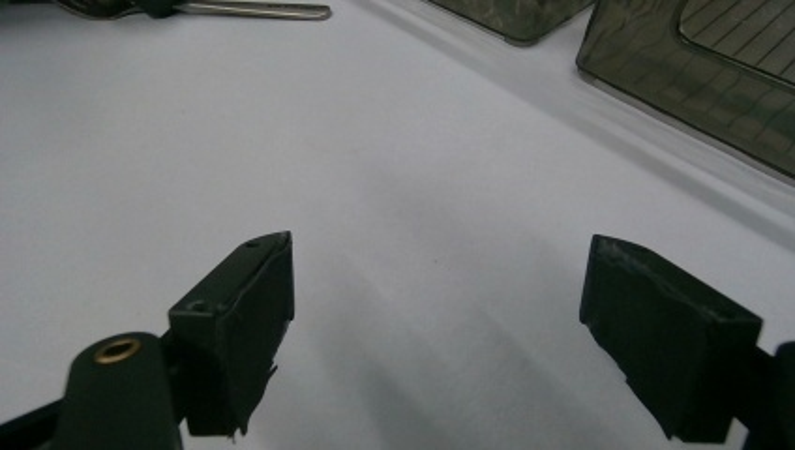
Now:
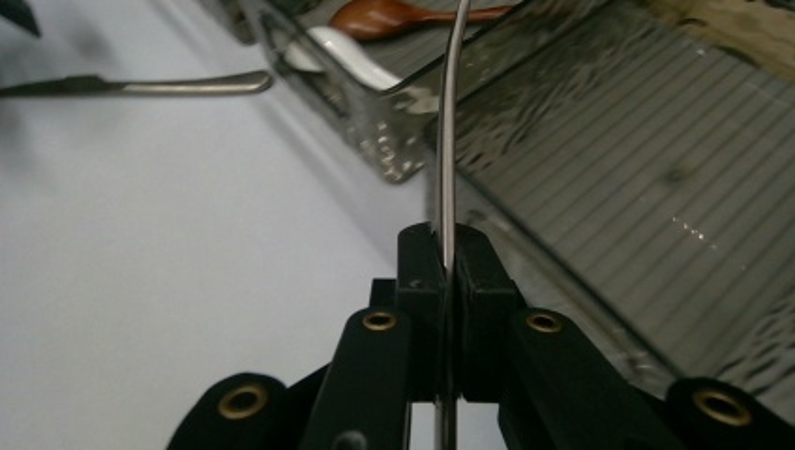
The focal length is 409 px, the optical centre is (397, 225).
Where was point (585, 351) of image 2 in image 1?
on the gripper
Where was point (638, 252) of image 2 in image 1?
out of view
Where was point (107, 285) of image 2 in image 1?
[184, 151]
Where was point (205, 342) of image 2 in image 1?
[326, 196]
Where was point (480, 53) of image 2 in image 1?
out of view
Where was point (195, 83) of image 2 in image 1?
out of view
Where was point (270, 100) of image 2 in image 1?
out of view
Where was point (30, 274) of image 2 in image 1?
[81, 147]
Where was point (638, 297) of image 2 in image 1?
out of view
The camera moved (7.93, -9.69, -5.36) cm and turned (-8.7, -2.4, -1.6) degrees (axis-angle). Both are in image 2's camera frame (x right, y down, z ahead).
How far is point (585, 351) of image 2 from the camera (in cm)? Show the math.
Same point in image 1: it moves with the camera, so can't triangulate
Depth ≈ 6.1 cm
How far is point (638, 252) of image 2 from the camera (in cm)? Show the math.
Same point in image 1: out of view, so can't triangulate
Depth ≈ 21.4 cm
